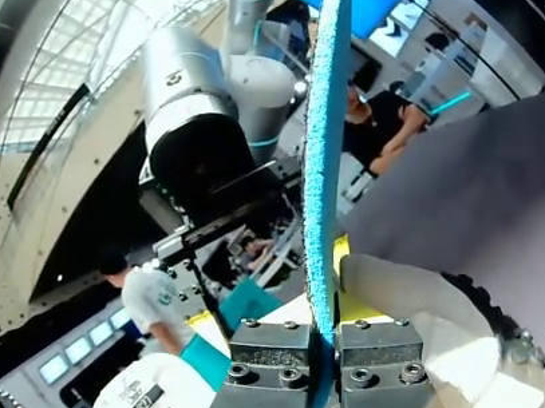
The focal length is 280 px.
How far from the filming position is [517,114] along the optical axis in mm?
267

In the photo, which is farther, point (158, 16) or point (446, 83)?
point (158, 16)

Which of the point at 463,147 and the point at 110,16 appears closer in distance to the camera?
the point at 463,147

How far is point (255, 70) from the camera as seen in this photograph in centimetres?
33.6

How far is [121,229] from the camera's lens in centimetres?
553.7

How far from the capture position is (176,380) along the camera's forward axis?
0.494ft

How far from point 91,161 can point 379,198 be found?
5.760m

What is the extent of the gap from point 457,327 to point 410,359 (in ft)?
0.128

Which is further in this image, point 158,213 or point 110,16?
point 158,213

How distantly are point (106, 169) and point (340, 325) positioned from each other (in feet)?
20.752

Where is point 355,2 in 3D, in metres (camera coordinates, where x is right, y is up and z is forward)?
(0.355, 0.970, 1.063)

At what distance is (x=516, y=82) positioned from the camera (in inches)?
44.98

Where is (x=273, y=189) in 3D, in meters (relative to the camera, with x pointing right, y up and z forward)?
(0.001, 0.011, 0.206)

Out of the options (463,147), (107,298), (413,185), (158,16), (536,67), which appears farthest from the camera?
(107,298)

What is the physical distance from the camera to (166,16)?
4.211 meters

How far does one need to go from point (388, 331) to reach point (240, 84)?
1.079 ft

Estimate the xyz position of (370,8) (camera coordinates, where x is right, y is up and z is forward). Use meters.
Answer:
(0.422, 0.926, 1.047)

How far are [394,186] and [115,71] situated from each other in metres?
5.669

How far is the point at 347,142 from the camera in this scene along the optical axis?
1598 millimetres

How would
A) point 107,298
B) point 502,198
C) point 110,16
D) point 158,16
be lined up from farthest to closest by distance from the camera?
point 107,298 → point 158,16 → point 110,16 → point 502,198

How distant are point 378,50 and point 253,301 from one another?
4.788 metres

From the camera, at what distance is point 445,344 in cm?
8.6

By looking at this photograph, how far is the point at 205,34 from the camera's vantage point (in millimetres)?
4684
